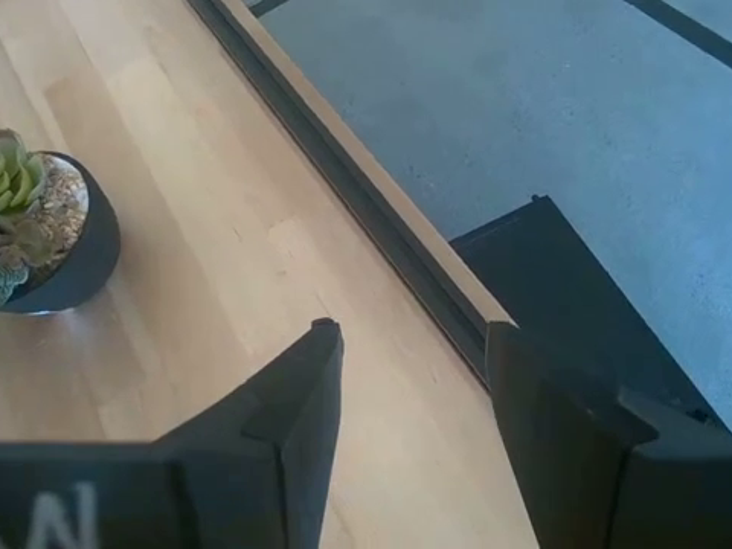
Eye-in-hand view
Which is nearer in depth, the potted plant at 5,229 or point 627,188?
the potted plant at 5,229
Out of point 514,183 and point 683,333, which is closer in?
point 683,333
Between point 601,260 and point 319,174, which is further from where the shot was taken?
point 601,260
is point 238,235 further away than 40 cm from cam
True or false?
false
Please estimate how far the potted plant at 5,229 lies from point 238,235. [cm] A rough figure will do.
approx. 13 cm
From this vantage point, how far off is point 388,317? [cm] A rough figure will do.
approx. 29 cm
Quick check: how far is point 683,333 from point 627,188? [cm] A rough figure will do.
approx. 39 cm
